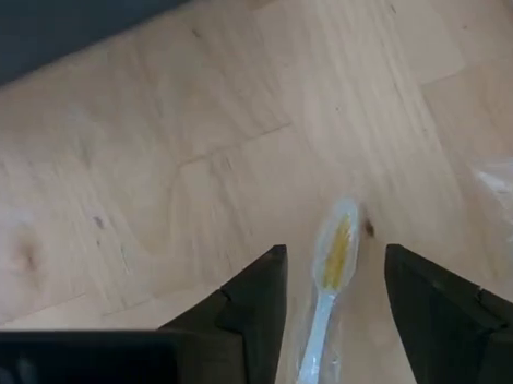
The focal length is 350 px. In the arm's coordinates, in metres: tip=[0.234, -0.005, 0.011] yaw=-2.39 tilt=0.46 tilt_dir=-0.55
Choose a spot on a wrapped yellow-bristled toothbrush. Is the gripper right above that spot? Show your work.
Wrapped yellow-bristled toothbrush: pixel (321, 311)
Spot straight below the gripper: (336, 254)
Offset right in the image ≈ -0.005 m
Offset up in the image ≈ -0.020 m
Image right, in the arm's axes = (cos(yaw), sin(yaw)) = (cos(-2.39), sin(-2.39)) = (-0.731, -0.683)
Image up, in the arm's axes = (-sin(yaw), cos(yaw)) = (0.683, -0.731)
Move = offset right × image right + offset up × image up = -0.005 × (-0.731, -0.683) + (-0.020) × (0.683, -0.731) = (-0.010, 0.018) m
Goal = tip + move = (0.234, -0.005) + (-0.010, 0.018) = (0.224, 0.013) m
Distance to move = √((-0.010)² + 0.018²) = 0.021 m
Lined up (within 0.02 m)? 0.021 ≥ 0.02, so no
